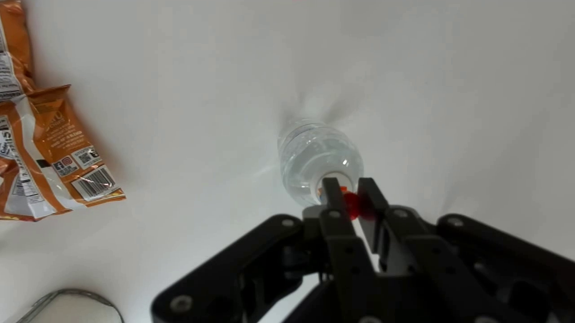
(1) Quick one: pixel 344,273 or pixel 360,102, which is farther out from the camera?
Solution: Pixel 360,102
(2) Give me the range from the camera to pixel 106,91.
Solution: 14.6 inches
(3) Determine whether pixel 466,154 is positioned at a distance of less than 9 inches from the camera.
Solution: Nope
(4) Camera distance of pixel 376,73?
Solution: 15.0 inches
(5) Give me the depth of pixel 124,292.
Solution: 16.9 inches
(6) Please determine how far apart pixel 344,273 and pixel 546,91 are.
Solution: 17.3 inches
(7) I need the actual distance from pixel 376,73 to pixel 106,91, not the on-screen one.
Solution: 12.1 inches
